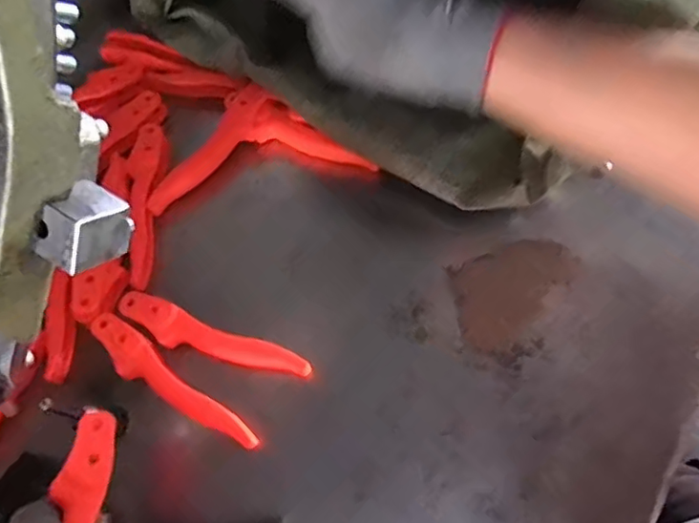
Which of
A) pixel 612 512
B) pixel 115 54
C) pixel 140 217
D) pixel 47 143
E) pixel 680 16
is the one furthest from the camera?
pixel 115 54

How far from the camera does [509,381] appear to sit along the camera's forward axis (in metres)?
0.365

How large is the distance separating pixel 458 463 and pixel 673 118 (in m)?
0.226

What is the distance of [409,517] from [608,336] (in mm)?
173

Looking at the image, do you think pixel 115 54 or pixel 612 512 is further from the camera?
pixel 115 54

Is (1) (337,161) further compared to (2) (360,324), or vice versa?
(1) (337,161)

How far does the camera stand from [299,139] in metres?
0.433

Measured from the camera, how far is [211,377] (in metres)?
0.366

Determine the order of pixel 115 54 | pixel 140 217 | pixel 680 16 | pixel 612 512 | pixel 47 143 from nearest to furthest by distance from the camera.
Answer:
pixel 47 143 < pixel 680 16 < pixel 612 512 < pixel 140 217 < pixel 115 54

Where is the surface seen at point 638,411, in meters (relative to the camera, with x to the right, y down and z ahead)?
(0.183, 0.095, 0.354)

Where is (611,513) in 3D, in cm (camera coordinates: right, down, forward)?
(15.9, 15.3, 34.0)

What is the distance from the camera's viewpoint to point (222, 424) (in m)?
0.342

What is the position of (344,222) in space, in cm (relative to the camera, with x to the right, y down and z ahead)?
(-0.4, -2.9, 42.4)

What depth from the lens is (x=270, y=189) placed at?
43.1cm

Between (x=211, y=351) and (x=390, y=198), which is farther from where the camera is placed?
(x=390, y=198)

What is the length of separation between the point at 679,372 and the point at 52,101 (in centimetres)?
37.8

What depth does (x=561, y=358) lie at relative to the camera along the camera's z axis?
36.7 cm

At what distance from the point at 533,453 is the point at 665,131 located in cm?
20.4

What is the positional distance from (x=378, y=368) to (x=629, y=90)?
0.214 metres

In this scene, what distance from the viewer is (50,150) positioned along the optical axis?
0.161m

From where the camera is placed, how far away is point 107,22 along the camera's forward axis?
496mm

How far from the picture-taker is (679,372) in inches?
14.24

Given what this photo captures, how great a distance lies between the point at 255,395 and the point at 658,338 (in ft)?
0.876
